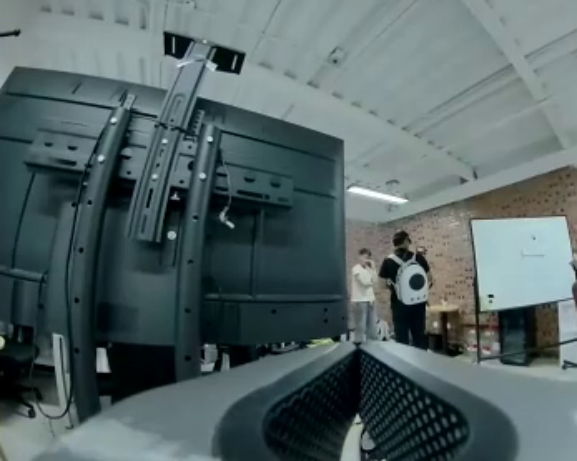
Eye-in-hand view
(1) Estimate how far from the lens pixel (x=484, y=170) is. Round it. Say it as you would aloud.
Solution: ten feet
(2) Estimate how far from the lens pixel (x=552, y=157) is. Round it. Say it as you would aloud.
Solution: six feet
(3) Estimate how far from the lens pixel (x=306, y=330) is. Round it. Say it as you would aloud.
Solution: two feet
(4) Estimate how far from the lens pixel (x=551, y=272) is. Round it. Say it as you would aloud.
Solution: five feet
